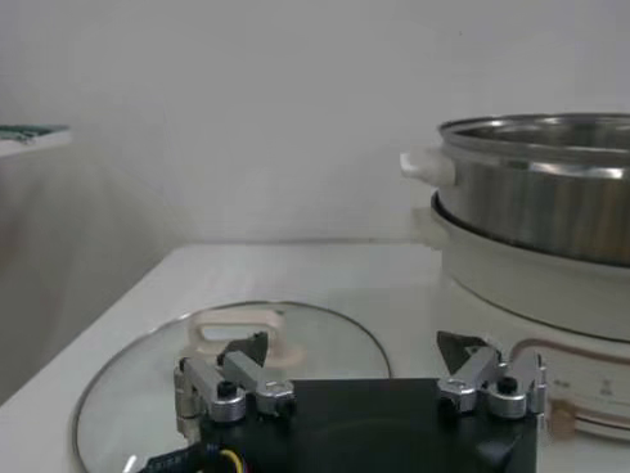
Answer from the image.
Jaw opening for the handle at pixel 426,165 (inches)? approximately 1.7 in
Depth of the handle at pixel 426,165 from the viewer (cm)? approximately 36.0 cm
